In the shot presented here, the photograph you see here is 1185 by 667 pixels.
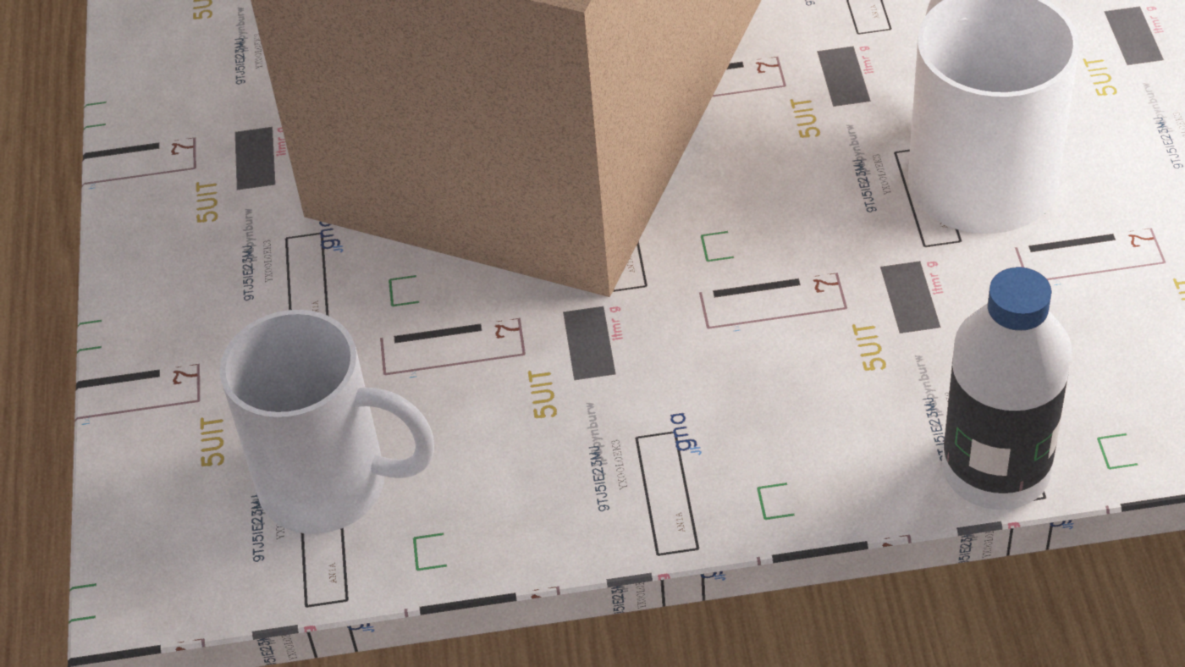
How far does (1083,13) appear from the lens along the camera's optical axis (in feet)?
4.507

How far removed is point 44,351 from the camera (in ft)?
7.978

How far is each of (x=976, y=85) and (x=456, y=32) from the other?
341 millimetres

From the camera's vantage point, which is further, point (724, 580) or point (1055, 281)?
point (1055, 281)

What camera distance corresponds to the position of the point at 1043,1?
1.220m

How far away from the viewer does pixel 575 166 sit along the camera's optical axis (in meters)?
1.170

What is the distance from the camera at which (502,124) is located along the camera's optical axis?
1.167 metres

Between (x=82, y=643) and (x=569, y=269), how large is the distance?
0.344 meters

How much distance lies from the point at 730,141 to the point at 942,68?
0.458 ft

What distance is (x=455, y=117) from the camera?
117.8cm

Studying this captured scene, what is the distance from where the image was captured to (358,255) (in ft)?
4.202

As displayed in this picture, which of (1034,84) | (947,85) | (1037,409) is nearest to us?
(1037,409)

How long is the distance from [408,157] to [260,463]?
20.9 centimetres

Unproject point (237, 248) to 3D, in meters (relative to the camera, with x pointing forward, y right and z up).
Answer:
(1.291, -0.213, 0.051)

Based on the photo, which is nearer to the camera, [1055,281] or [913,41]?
[1055,281]

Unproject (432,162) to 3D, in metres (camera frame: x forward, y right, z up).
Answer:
(1.216, -0.091, 0.097)

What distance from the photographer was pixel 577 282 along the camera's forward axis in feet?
4.094
